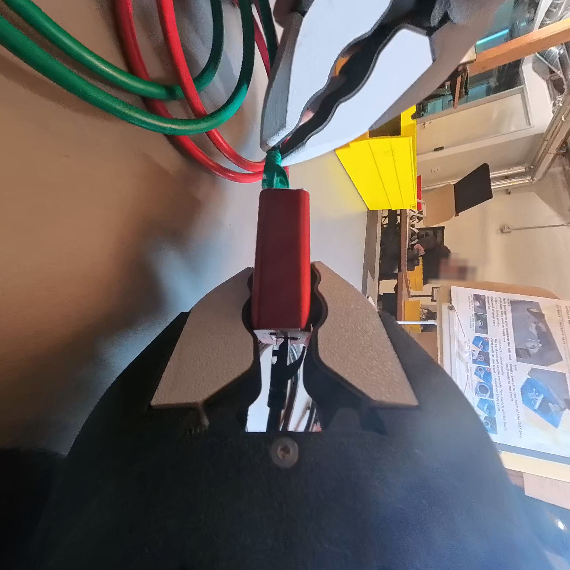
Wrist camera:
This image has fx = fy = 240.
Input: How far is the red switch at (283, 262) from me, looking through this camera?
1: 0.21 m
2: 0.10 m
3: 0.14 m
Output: 2
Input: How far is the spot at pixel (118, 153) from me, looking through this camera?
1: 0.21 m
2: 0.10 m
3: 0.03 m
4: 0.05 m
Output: 2
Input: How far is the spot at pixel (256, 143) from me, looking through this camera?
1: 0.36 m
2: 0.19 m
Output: 2
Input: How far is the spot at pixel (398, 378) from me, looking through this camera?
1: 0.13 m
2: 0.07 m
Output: 2
